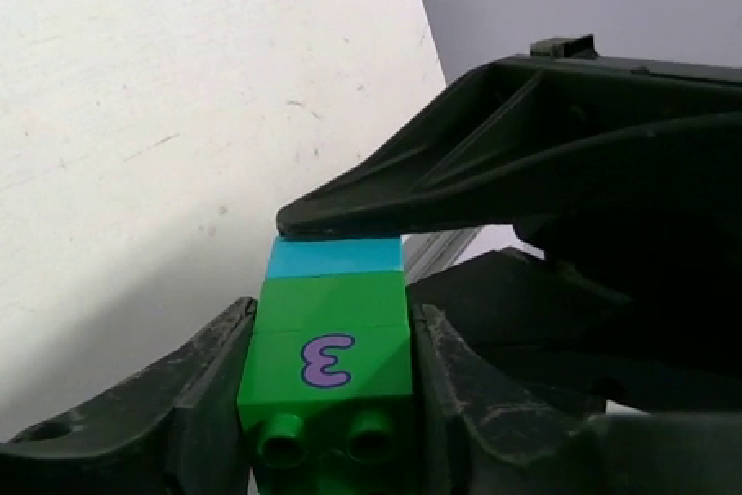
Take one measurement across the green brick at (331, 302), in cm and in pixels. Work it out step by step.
Real span ≈ 3.1 cm
Edge pixels: (259, 307), (406, 298)
Apparent span = sqrt((406 - 259)^2 + (307 - 298)^2) = 147 px
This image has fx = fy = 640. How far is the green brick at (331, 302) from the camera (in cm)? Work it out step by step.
Depth = focal length * real span / apparent span = 640 * 3.1 / 147 = 13.5 cm
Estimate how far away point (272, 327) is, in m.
0.130
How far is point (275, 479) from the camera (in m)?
0.118
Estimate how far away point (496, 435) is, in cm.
7.4
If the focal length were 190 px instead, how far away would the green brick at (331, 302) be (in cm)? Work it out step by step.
Depth = focal length * real span / apparent span = 190 * 3.1 / 147 = 4.0 cm
